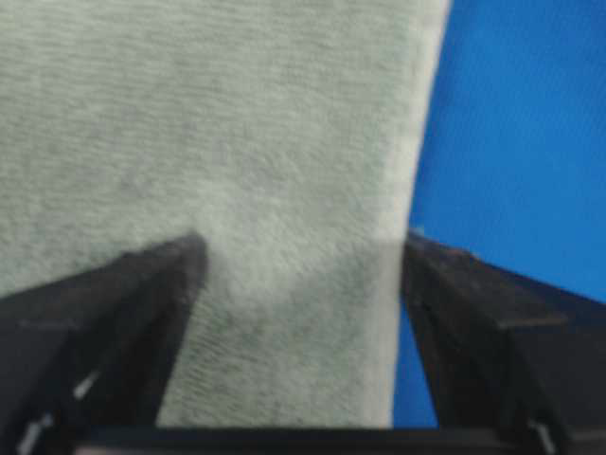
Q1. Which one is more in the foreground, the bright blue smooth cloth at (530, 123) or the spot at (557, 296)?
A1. spot at (557, 296)

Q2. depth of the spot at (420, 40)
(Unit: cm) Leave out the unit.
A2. 14.3

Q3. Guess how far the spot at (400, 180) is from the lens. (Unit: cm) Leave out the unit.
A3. 14.8

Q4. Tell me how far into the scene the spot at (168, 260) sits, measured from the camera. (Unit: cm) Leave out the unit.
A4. 13.4

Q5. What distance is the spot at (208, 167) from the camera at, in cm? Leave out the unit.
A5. 15.1

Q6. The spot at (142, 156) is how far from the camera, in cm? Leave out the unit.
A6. 15.2

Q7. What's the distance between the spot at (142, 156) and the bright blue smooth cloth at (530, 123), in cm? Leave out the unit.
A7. 9.6

